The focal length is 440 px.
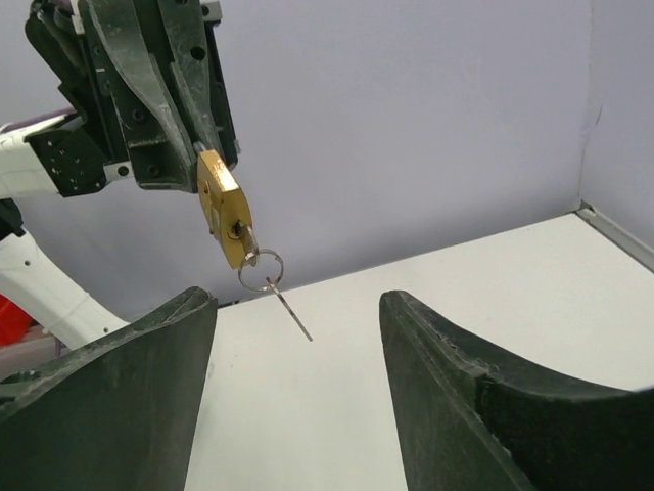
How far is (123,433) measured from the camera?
2.89 inches

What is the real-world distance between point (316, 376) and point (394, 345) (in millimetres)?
539

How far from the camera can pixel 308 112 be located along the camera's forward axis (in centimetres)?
70.9

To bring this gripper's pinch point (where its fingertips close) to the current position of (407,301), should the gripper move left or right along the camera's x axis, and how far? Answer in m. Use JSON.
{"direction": "right", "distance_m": 0.033}

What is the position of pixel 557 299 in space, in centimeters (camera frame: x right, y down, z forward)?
(33.5, 7.8, 65.8)

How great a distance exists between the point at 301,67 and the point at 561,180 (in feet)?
1.72

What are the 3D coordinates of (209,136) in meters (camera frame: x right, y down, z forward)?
(-0.052, -0.048, 0.193)

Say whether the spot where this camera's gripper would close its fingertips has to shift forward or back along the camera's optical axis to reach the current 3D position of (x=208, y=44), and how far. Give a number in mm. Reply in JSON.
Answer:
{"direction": "forward", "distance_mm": 97}

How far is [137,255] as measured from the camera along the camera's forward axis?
2.648 feet

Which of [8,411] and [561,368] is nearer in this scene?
[8,411]

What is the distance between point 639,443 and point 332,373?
0.62m

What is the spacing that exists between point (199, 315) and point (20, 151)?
12.82 inches

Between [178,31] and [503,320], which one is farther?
[503,320]

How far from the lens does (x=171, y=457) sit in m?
0.10

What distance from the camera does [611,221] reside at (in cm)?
78.3

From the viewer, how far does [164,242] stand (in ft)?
2.62

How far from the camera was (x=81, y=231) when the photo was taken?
2.519 ft

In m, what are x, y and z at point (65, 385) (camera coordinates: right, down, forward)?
(-0.040, 0.021, 0.064)

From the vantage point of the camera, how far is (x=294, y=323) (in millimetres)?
748

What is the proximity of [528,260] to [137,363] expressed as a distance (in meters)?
0.76

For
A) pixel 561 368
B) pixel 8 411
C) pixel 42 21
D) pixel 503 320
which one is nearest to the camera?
pixel 8 411

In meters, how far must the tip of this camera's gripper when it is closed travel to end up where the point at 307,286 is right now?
0.68

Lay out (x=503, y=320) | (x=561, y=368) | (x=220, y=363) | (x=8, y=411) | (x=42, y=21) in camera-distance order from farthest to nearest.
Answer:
(x=220, y=363)
(x=503, y=320)
(x=561, y=368)
(x=42, y=21)
(x=8, y=411)

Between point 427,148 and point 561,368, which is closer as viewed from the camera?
point 561,368

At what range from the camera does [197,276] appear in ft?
2.78

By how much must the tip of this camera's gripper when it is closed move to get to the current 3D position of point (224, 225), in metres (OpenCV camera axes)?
(-0.027, -0.025, 0.009)

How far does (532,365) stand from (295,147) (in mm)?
685
